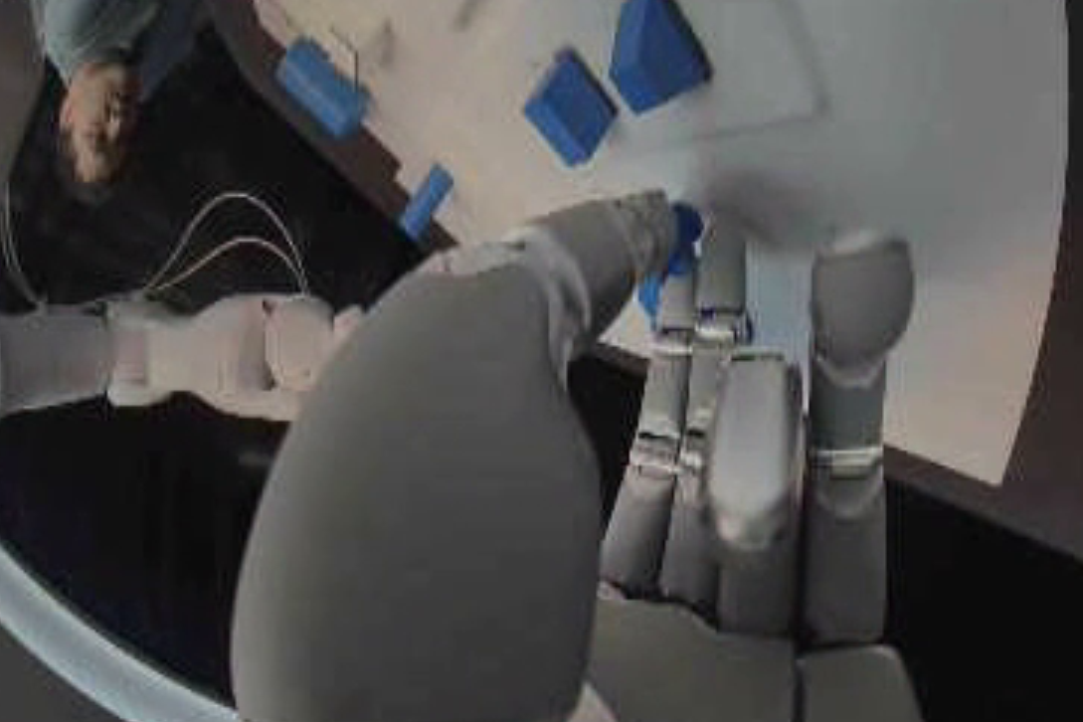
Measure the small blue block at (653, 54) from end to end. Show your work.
True span ≈ 2.1 cm
Endpoints: (626, 0), (674, 96)
Span in the image = √((674 - 626)² + (96 - 0)²) = 107 px
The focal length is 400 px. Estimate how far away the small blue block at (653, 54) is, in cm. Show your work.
Distance = focal length · true span / span in the image = 400 · 2.1 / 107 = 7.9 cm
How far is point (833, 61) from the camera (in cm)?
6.5
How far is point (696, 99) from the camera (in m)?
0.089
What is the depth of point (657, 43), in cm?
7.2
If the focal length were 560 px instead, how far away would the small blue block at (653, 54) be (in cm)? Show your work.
Distance = focal length · true span / span in the image = 560 · 2.1 / 107 = 11.0 cm
